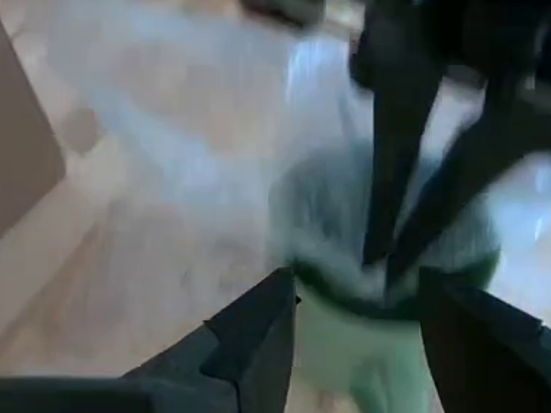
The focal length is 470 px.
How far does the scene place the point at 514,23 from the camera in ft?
0.38

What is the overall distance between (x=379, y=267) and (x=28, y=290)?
198 millimetres

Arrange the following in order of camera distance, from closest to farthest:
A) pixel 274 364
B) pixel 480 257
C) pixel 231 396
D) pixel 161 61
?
pixel 231 396, pixel 274 364, pixel 480 257, pixel 161 61

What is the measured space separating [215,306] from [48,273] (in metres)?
0.10

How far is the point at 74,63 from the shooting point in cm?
39.5

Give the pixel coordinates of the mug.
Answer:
(369, 355)

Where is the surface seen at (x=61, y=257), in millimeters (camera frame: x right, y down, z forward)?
(-124, 30, 281)

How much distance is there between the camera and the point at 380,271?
18.0cm

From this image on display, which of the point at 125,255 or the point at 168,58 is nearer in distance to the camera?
the point at 125,255

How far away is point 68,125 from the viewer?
13.70 inches

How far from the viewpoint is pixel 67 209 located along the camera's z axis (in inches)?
11.84

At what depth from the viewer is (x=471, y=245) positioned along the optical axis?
0.567 ft

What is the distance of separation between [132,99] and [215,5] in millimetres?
161

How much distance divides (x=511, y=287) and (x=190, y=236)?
0.20 meters

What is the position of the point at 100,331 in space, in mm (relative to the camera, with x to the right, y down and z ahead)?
(-92, 66, 254)

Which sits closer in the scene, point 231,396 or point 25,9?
point 231,396

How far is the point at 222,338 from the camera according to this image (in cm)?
7.2

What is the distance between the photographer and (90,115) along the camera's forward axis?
13.99 inches
